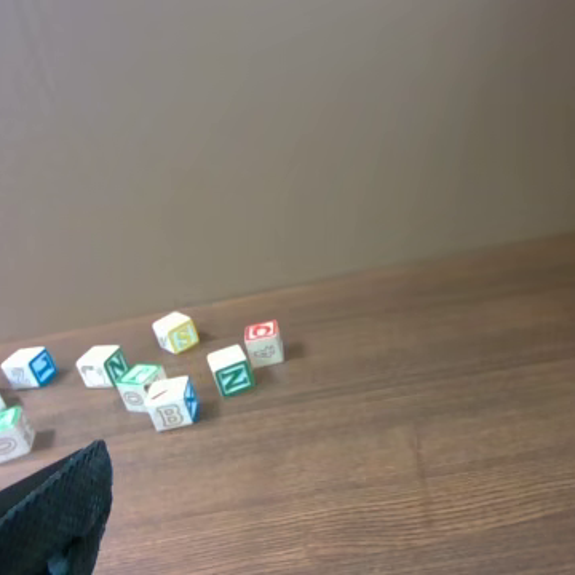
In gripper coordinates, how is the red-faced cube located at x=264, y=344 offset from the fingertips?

0.090 meters to the left; 0.174 meters down; 0.337 meters forward

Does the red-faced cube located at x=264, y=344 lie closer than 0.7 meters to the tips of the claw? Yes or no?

yes

